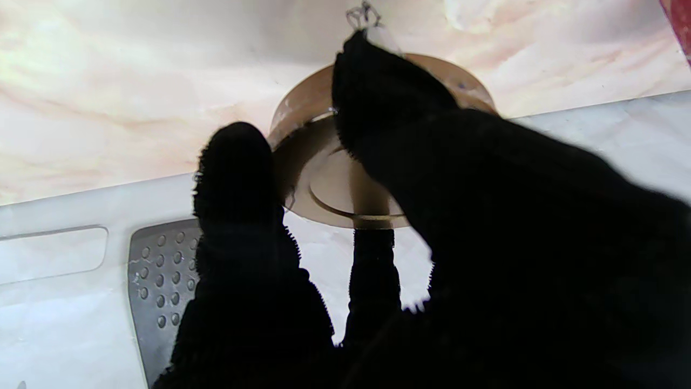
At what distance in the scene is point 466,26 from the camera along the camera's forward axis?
0.608 ft

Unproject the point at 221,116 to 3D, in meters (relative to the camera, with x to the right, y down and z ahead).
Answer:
(-0.101, -0.058, 0.229)

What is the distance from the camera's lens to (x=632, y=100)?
382 millimetres

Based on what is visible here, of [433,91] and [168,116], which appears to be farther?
[168,116]

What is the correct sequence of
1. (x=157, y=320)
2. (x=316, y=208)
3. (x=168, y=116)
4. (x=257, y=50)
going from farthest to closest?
(x=157, y=320), (x=168, y=116), (x=257, y=50), (x=316, y=208)

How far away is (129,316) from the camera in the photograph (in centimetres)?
28.0

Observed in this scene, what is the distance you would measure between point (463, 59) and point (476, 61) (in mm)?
14

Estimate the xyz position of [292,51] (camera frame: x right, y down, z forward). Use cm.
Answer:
(-3.5, -8.4, 17.7)

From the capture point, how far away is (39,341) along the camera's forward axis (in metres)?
0.267

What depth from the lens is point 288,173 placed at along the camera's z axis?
113 mm

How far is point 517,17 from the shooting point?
18.8 centimetres

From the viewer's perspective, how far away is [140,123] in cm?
21.7

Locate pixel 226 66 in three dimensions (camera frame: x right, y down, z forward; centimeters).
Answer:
(-7.6, -7.5, 17.9)

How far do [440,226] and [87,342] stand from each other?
36.1 centimetres

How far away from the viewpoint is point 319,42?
17.5 cm

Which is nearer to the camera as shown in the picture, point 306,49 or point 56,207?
point 306,49

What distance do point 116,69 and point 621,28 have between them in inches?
13.66

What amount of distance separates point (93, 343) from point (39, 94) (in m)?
0.229

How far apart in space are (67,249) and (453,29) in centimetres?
41.1

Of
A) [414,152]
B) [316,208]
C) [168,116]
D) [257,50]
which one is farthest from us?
[168,116]

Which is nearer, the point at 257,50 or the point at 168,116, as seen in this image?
the point at 257,50

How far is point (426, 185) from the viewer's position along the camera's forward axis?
0.065 metres

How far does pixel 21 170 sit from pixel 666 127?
2.663 ft
